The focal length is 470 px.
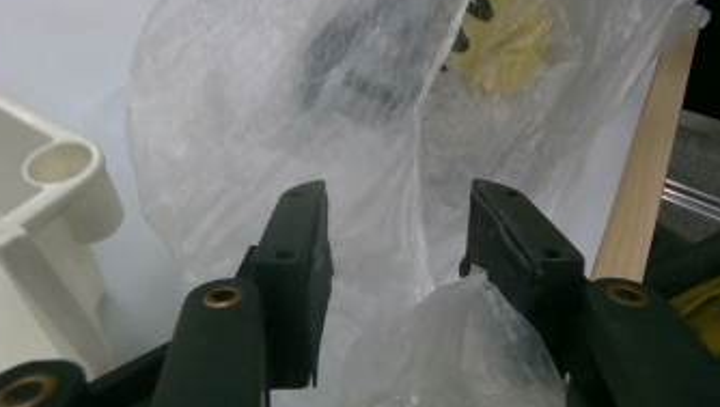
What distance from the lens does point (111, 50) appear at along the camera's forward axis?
29.6 cm

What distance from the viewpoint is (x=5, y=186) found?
0.564 ft

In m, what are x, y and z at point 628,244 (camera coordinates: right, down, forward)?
(0.137, 0.021, 0.241)

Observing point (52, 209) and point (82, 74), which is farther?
point (82, 74)

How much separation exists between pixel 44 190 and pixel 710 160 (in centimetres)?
162.6

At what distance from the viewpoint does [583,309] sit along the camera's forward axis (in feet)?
0.233

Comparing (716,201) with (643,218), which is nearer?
(643,218)

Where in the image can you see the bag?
[404, 255]

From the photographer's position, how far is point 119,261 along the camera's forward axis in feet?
0.648

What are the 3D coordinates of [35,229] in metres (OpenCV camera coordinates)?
(-0.079, 0.006, 0.112)

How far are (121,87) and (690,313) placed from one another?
362 mm

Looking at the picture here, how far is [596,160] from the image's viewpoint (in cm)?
27.0

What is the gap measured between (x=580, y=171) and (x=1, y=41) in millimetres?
366

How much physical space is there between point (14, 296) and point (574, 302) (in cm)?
19.9

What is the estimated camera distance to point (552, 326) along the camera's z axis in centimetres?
7.5

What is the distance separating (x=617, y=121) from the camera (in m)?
0.296

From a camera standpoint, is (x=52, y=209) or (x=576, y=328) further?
(x=52, y=209)

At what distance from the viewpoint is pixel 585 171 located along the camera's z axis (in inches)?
10.34
